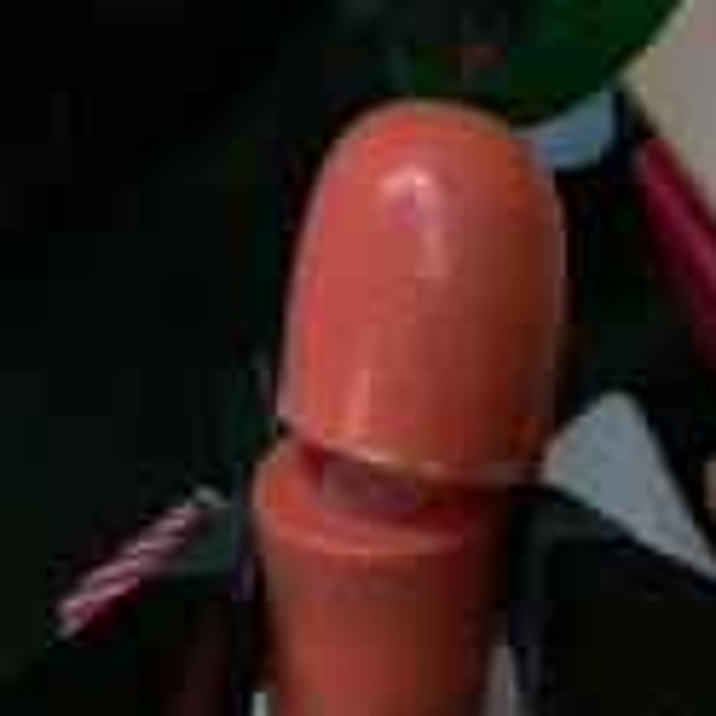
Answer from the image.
depth order pixel (147, 713) vs pixel (25, 239) - farther = pixel (25, 239)
depth to pixel (262, 586) (millimetres) = 126
pixel (643, 661) camera range (millimetres) = 88
camera distance pixel (101, 164) minus pixel (239, 435) (millimetres) = 147
camera-to-pixel (499, 447) distance (millimetres) = 114
dist pixel (147, 713) to pixel (262, 586) (millimetres) = 43
